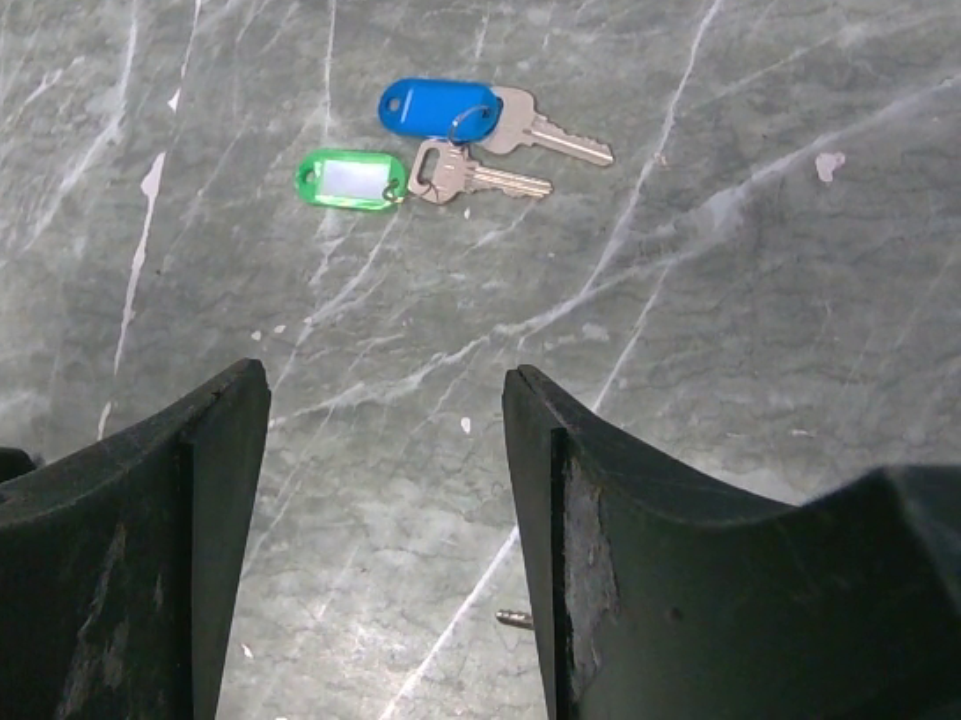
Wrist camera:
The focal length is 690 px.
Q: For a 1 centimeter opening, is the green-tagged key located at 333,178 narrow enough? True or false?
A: False
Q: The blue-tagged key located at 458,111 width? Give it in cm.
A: 2.2 centimeters
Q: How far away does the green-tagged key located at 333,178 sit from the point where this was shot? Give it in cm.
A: 27.1 centimeters
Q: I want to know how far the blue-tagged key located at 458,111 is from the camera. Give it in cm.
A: 25.3 centimeters
